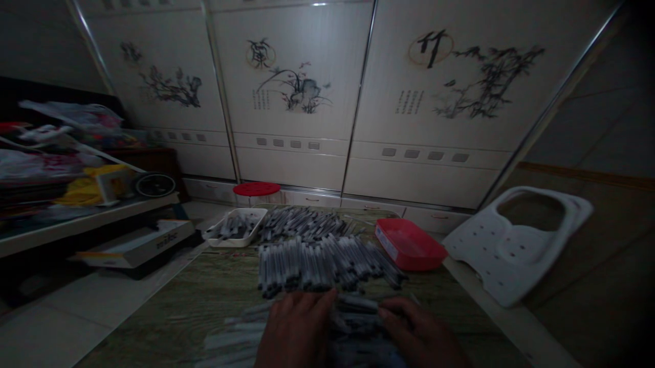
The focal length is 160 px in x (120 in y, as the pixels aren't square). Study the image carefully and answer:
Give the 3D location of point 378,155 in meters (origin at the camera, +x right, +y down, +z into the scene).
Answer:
(0.348, -0.318, 1.159)

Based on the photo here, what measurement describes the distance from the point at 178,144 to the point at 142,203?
926 millimetres

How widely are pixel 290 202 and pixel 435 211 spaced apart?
4.056 ft

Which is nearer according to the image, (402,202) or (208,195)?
(402,202)

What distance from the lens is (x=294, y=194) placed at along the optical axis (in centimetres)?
146.4

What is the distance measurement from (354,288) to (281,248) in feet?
0.745

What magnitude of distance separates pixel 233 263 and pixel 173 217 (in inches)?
49.10

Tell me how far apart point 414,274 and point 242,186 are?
1.252 m

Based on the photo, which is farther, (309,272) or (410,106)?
(410,106)

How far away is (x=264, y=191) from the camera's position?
120.9 centimetres

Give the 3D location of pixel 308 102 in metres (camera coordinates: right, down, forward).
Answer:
(-0.142, -0.775, 1.106)

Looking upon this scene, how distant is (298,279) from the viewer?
1.221 feet

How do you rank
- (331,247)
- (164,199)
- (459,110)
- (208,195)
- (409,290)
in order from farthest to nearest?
(208,195), (164,199), (459,110), (331,247), (409,290)

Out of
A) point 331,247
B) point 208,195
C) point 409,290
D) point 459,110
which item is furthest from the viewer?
point 208,195

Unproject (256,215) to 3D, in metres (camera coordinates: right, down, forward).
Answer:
(-0.287, 0.142, 0.646)

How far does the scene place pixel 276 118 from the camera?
121.5 cm

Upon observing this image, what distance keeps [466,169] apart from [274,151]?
144.3cm

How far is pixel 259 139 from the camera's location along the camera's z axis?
134.5 cm

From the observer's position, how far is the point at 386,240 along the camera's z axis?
47.9 cm

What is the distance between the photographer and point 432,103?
0.935 m

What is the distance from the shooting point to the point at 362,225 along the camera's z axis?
65.6 cm

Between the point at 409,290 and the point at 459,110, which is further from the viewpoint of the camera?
the point at 459,110

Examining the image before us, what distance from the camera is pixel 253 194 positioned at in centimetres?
118.7
